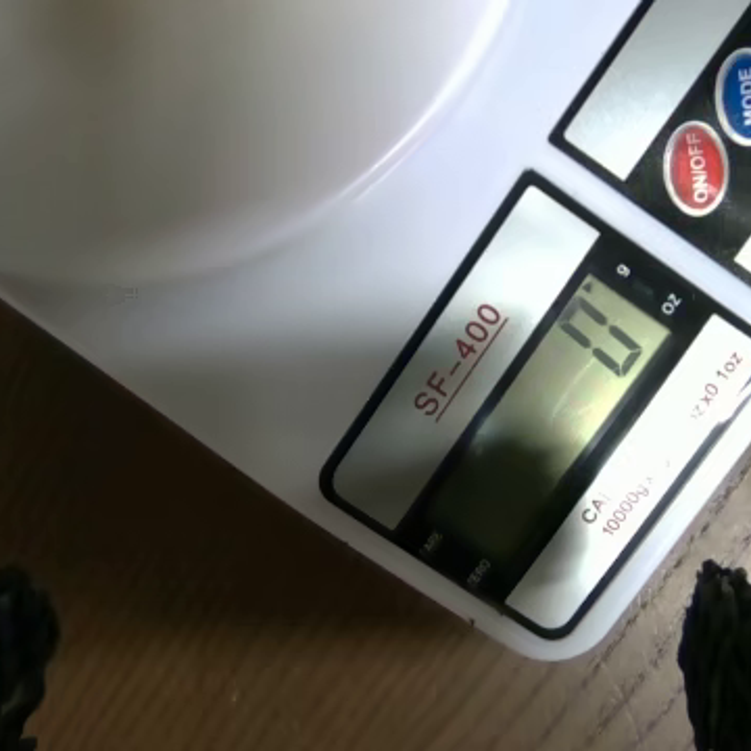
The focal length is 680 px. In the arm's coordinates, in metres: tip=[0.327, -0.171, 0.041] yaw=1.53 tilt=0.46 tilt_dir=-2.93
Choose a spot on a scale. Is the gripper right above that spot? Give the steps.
Scale: pixel (464, 243)
Where the gripper would land: (387, 560)
Offset right in the image ≈ 0.014 m
Offset up in the image ≈ 0.058 m
Image right, in the arm's axes = (cos(yaw), sin(yaw)) = (cos(1.53), sin(1.53)) = (0.041, 0.999)
Image up, in the arm's axes = (-sin(yaw), cos(yaw)) = (-0.999, 0.041)
Move = offset right × image right + offset up × image up = 0.014 × (0.041, 0.999) + 0.058 × (-0.999, 0.041) = (-0.057, 0.016) m
Target = tip + move = (0.327, -0.171) + (-0.057, 0.016) = (0.270, -0.155) m
Distance to move = √((-0.057)² + 0.016²) = 0.059 m
Lined up (within 0.02 m)? 0.059 ≥ 0.02, so no
